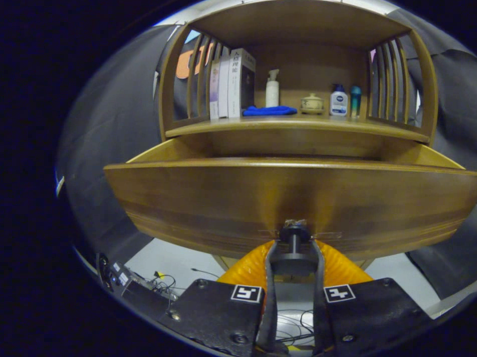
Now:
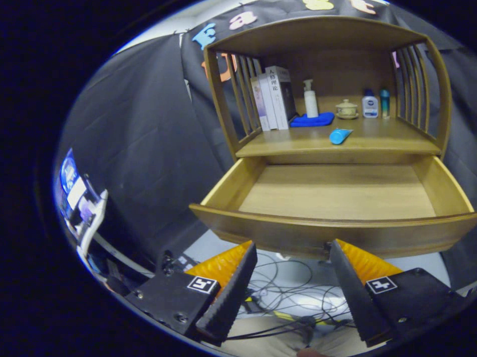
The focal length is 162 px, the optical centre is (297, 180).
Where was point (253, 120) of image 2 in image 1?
[202, 106]
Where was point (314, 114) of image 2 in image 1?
[274, 105]
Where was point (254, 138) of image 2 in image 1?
[197, 123]
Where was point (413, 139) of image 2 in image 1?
[392, 129]
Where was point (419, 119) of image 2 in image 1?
[395, 112]
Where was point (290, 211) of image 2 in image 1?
hidden
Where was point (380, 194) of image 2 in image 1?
hidden
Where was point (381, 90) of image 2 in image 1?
[352, 86]
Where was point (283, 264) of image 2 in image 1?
hidden
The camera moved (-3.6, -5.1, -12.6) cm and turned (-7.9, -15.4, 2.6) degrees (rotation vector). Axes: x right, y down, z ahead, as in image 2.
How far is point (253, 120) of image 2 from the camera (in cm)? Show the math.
Same point in image 1: (202, 106)
Lens distortion: too large to triangulate
Depth ≈ 49.8 cm
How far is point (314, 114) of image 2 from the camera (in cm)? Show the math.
Same point in image 1: (274, 105)
Lens distortion: too large to triangulate
Depth ≈ 56.8 cm
